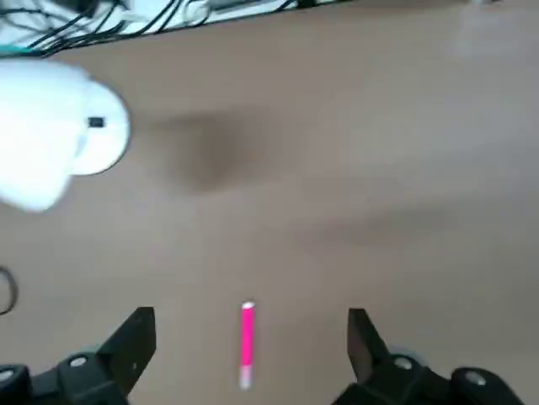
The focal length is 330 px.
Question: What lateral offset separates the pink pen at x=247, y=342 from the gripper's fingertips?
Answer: Left 3.4 cm.

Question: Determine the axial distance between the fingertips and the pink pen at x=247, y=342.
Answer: 32.0 cm.

